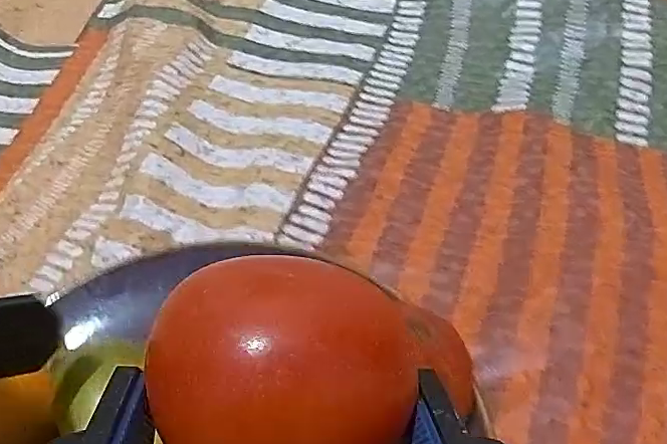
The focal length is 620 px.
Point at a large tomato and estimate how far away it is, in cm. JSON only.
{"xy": [277, 383], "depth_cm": 9.2}
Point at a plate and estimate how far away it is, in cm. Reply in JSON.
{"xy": [127, 302], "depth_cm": 23.2}
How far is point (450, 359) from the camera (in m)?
0.157
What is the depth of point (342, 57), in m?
0.329
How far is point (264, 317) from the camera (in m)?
0.097
